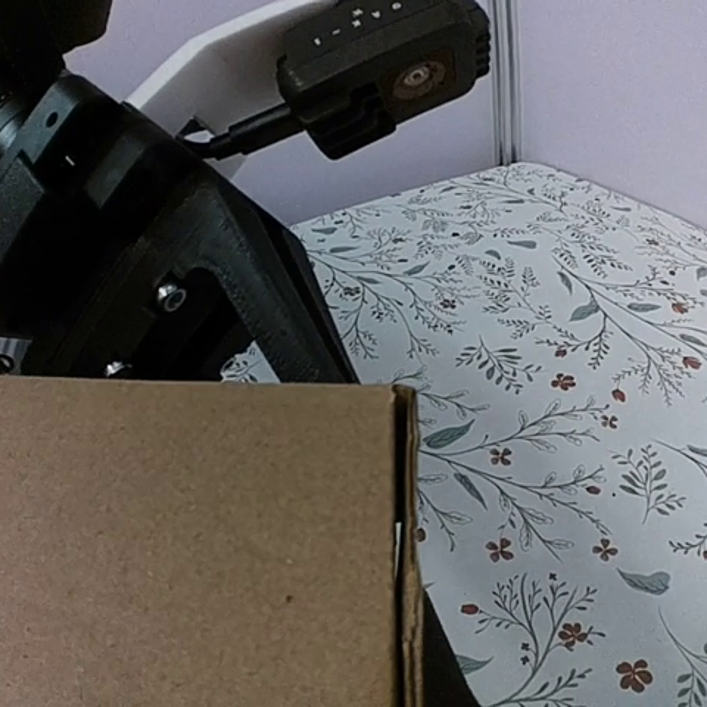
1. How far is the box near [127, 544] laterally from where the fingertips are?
3.4 cm left.
